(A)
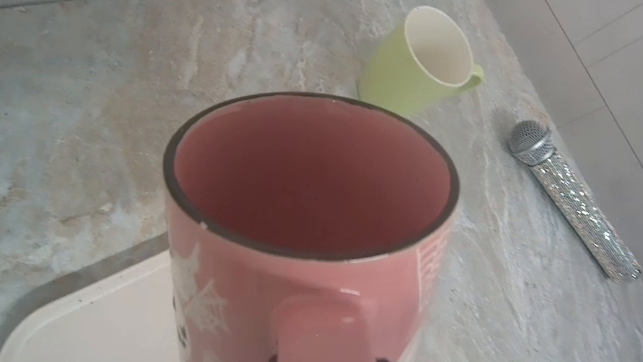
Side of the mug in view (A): right.
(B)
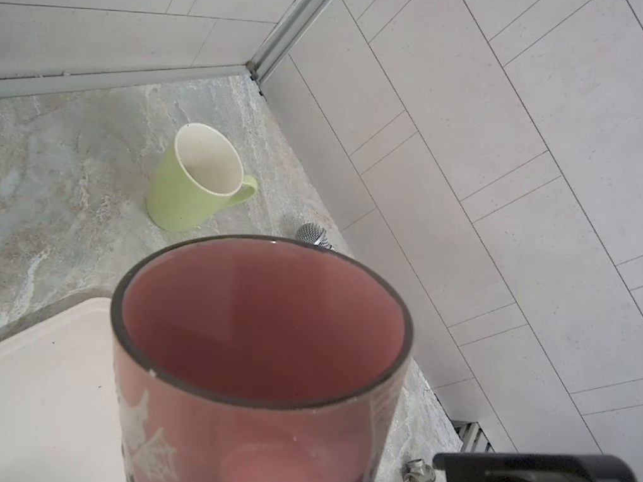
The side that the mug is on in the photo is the left.
